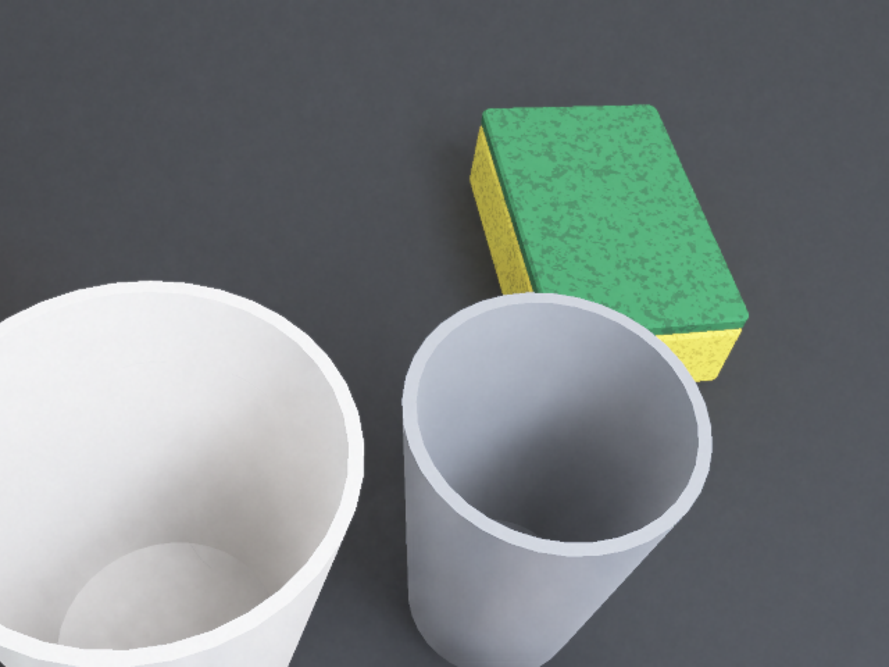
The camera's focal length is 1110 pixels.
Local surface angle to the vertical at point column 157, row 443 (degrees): 8
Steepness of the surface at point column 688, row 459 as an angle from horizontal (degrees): 83
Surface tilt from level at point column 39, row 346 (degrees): 82
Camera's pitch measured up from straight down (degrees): 39
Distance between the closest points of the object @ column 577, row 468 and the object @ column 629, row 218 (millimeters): 41
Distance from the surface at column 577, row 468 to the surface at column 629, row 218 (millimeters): 102
